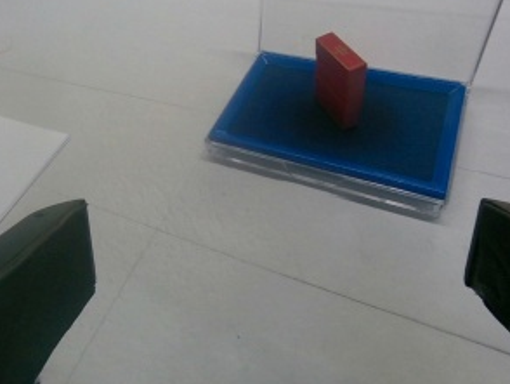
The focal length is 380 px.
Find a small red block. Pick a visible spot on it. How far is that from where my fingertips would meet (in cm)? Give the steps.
Where the fingertips would meet: at (273, 211), depth: about 11.2 cm
Small red block: at (340, 79), depth: about 19.1 cm
Forward = object depth - fingertip depth = 19.1 - 11.2 = 7.9 cm
Right of the fingertips: about 4.0 cm
Down from the fingertips: about -6.2 cm
Distance = sqrt(forward^2 + right^2 + down^2) = sqrt(7.9^2 + 4.0^2 + (-6.2)^2) = 10.8 cm
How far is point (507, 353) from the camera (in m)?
0.156
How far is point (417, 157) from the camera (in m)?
0.198
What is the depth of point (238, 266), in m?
0.195
